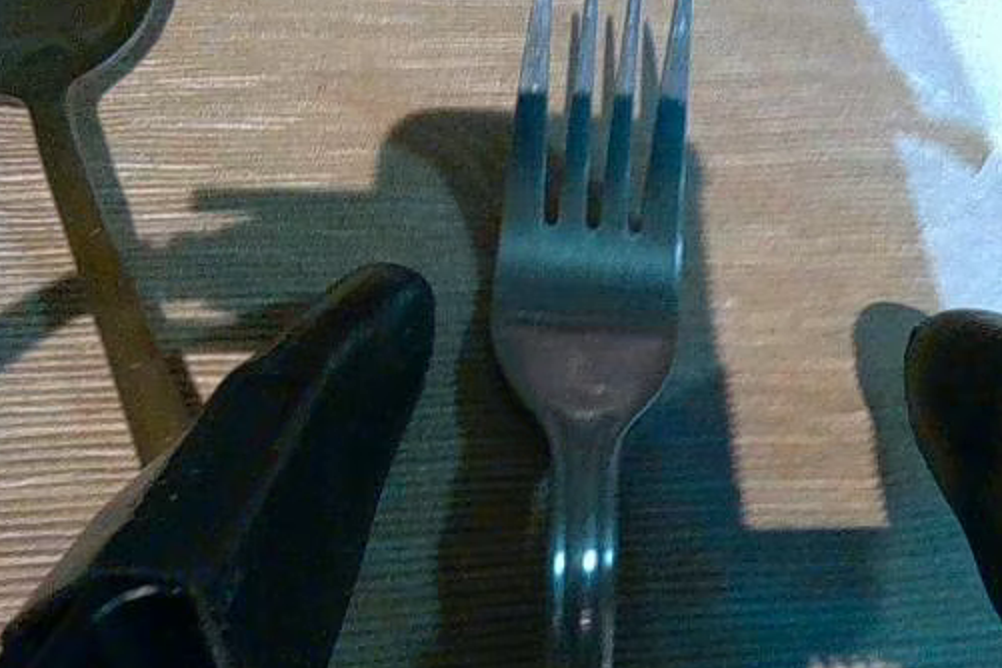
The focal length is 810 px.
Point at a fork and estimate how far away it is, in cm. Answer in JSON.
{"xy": [587, 283], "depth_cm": 11.4}
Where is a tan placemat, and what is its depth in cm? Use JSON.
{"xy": [311, 127], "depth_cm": 12.8}
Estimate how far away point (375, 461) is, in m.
0.087
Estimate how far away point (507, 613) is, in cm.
9.7
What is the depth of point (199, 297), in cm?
11.2
